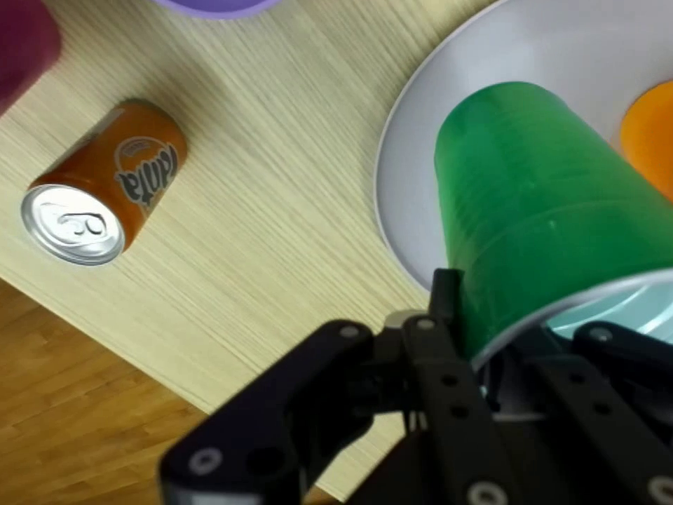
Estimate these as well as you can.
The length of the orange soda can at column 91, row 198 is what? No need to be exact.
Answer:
11 centimeters
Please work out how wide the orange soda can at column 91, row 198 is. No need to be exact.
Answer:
6 centimeters
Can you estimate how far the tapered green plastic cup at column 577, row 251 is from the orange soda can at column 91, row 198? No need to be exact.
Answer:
23 centimeters
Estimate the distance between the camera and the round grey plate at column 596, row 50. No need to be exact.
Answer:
30 centimeters
